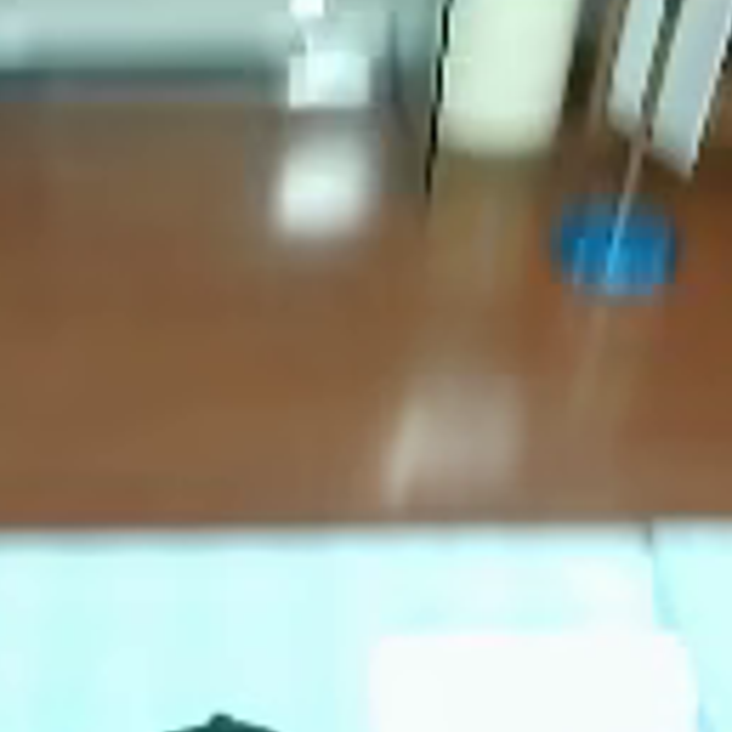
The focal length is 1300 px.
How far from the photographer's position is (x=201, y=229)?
1039 millimetres

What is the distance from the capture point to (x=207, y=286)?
977 millimetres

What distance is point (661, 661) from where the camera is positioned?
715 mm

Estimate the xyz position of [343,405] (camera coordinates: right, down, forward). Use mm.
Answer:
(-15, 26, 874)

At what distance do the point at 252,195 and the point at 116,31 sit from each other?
0.261m

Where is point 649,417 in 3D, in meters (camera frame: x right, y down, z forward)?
(0.184, 0.035, 0.883)

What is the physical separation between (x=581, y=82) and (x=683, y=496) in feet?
1.638

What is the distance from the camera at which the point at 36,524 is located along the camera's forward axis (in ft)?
2.520

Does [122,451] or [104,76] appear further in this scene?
[104,76]

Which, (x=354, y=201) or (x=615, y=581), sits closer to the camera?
(x=615, y=581)

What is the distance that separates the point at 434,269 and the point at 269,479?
0.877 ft

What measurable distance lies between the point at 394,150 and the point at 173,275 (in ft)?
0.867

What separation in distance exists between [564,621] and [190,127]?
622 millimetres

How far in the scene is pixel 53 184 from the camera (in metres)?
1.084

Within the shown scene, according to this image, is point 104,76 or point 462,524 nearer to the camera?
point 462,524

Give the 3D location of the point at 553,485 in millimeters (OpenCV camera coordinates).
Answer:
(116, 75, 825)

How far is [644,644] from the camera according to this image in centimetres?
72.5

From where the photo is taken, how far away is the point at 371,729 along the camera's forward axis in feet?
2.186

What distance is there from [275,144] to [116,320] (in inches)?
11.33

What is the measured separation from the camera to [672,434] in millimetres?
871

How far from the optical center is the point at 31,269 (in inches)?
38.71
